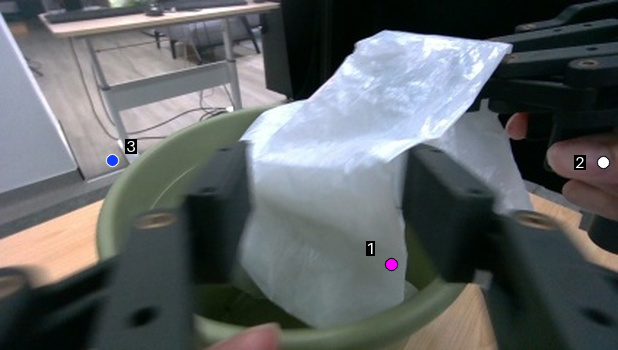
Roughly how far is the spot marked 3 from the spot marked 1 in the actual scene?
79 inches

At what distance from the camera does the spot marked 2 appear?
5 inches

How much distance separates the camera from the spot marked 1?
5 inches

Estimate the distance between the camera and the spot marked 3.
70 inches

